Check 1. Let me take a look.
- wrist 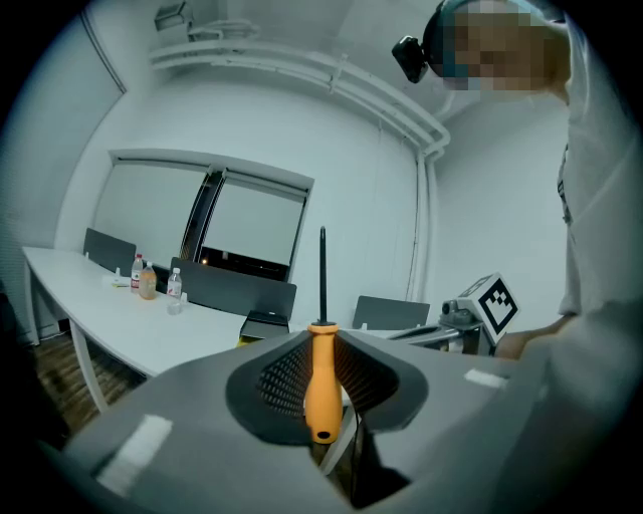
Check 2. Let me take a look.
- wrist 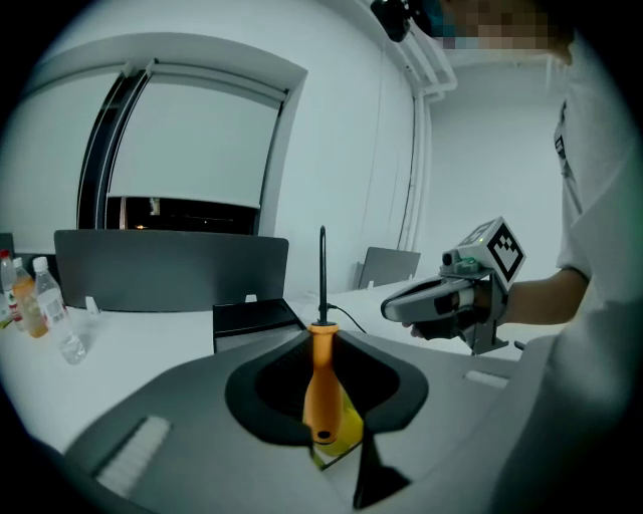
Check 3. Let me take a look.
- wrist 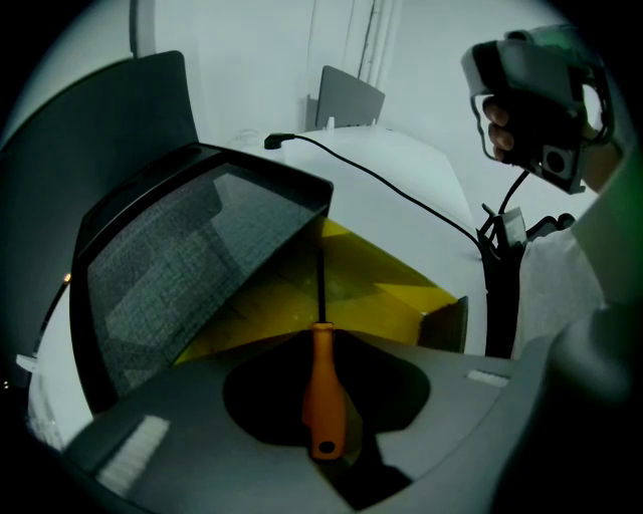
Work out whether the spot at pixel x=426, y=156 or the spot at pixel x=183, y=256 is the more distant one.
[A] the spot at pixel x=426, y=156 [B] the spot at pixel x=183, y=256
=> [A] the spot at pixel x=426, y=156
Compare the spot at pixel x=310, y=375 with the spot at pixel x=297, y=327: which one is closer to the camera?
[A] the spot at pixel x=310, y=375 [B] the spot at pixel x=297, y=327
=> [A] the spot at pixel x=310, y=375
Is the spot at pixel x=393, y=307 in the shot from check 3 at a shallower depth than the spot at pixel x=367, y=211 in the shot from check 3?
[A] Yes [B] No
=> [A] Yes
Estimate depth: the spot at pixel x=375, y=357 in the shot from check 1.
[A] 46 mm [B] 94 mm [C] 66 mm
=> [C] 66 mm
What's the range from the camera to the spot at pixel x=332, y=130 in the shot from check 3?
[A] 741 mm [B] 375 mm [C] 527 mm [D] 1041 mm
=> [C] 527 mm
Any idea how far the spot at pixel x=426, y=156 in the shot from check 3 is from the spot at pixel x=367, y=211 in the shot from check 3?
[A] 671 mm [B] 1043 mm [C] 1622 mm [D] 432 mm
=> [A] 671 mm
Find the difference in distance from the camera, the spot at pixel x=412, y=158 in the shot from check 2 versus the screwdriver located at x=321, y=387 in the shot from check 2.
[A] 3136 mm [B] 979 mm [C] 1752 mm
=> [B] 979 mm
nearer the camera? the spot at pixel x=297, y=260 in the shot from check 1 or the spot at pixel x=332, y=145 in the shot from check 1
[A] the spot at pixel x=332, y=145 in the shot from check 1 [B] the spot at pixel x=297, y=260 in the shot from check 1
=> [B] the spot at pixel x=297, y=260 in the shot from check 1
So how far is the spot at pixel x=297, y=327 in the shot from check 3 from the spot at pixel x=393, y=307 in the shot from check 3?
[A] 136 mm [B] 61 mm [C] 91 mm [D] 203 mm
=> [C] 91 mm
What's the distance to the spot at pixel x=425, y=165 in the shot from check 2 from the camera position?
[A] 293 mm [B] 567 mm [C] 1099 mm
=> [C] 1099 mm
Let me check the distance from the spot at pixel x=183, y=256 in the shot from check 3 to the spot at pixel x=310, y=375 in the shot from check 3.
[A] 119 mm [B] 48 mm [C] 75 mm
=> [A] 119 mm
